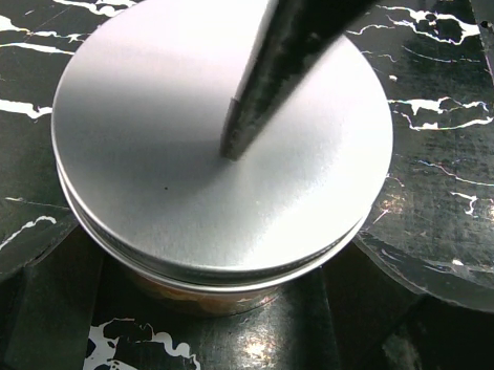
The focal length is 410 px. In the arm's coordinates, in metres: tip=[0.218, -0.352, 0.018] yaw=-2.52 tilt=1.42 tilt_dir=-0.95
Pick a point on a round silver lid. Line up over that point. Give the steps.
Round silver lid: at (147, 89)
Where the gripper would land: (216, 220)
Error right in the picture ≈ -0.020 m
Error up in the picture ≈ 0.006 m
Picture right, in the arm's axes = (cos(yaw), sin(yaw)) = (cos(-2.52), sin(-2.52)) = (-0.813, -0.582)
Picture up, in the arm's axes = (-sin(yaw), cos(yaw)) = (0.582, -0.813)
Move = error right · picture right + error up · picture up = -0.020 · (-0.813, -0.582) + 0.006 · (0.582, -0.813) = (0.020, 0.007) m
Goal = tip + move = (0.218, -0.352) + (0.020, 0.007) = (0.238, -0.345) m
Distance to move = √(0.020² + 0.007²) = 0.021 m
Lined up before the move (within 0.02 m)? 0.021 ≥ 0.02, so no
